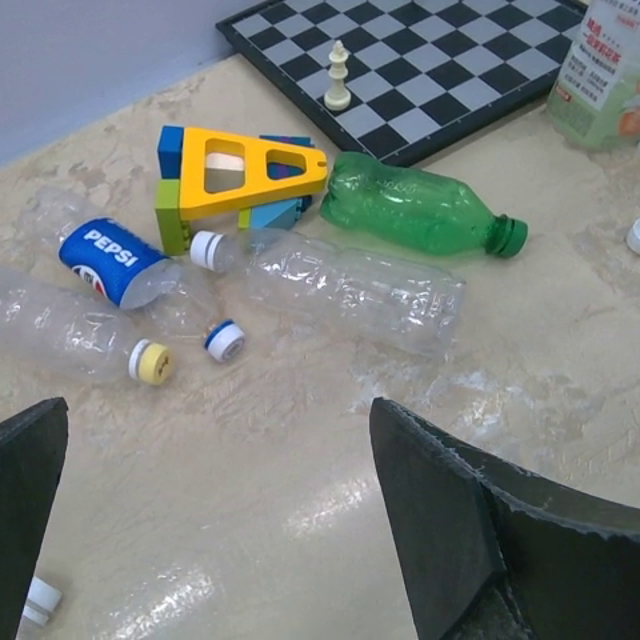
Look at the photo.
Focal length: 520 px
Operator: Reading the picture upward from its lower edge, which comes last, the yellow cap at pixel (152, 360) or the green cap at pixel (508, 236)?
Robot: The green cap.
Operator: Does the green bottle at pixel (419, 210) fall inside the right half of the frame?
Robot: Yes.
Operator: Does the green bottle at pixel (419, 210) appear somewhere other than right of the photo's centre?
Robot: No.
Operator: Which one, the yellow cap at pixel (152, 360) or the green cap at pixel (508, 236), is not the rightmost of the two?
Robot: The yellow cap.
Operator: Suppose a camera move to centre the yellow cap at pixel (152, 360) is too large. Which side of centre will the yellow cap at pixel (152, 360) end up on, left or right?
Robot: Right.
